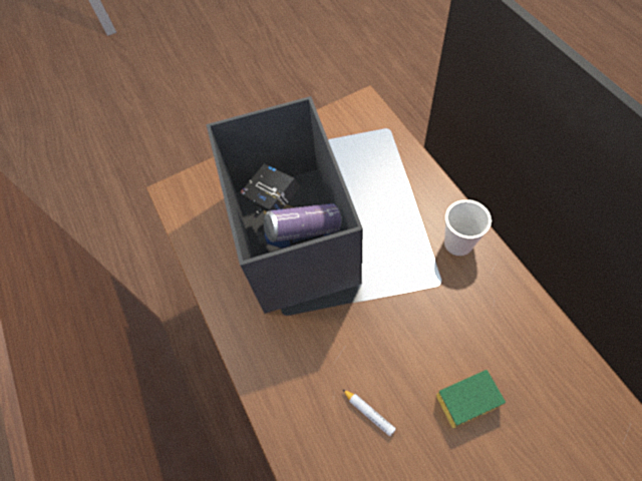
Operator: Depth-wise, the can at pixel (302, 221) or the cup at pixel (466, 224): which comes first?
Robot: can
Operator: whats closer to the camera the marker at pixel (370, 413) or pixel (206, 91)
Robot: marker at pixel (370, 413)
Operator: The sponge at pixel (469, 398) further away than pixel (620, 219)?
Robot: no
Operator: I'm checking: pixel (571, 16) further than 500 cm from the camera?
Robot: no
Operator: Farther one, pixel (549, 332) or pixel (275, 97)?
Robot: pixel (275, 97)
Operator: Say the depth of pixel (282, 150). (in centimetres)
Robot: 100
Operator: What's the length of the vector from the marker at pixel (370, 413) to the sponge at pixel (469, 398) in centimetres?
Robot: 17
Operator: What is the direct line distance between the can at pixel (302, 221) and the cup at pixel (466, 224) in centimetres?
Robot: 35
